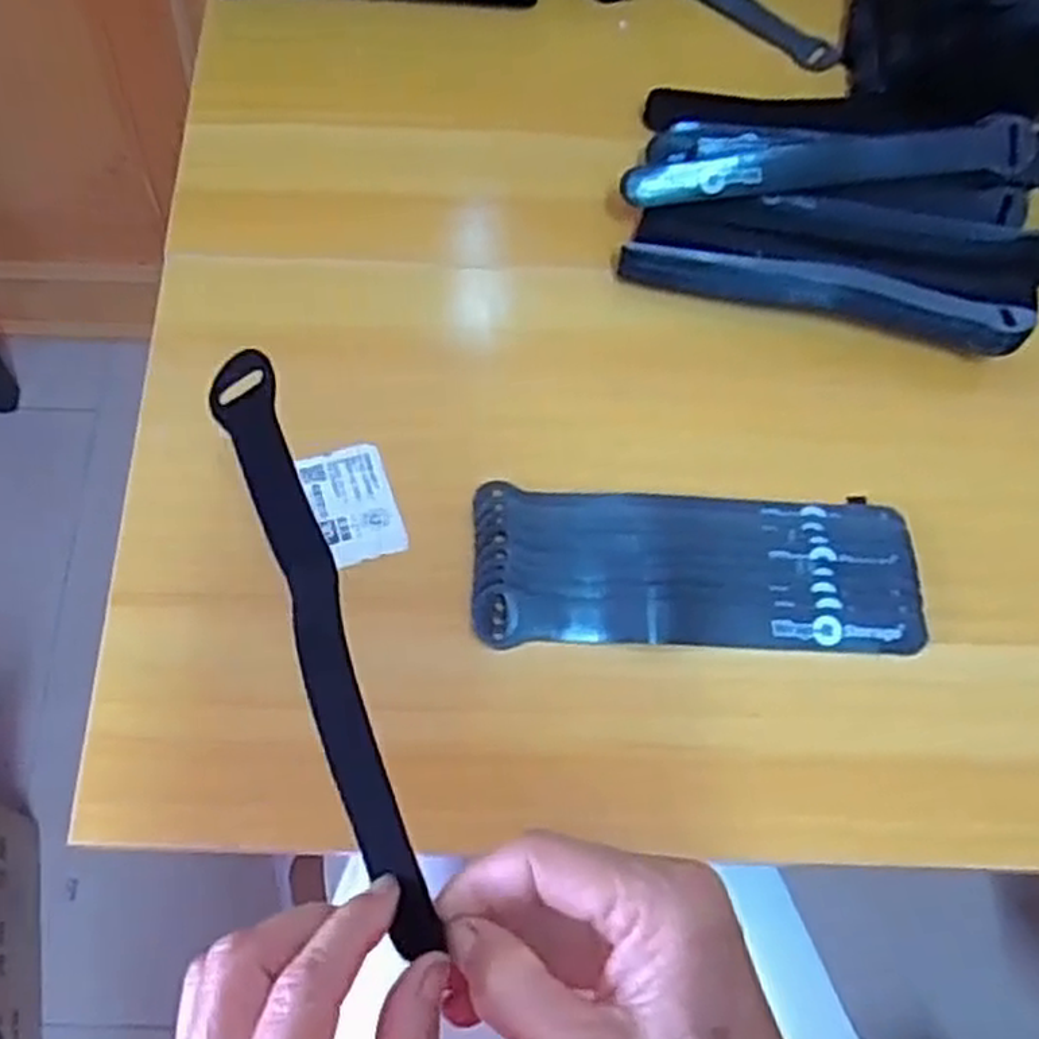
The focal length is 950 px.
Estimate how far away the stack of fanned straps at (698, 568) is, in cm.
43.6
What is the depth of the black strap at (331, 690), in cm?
29.7
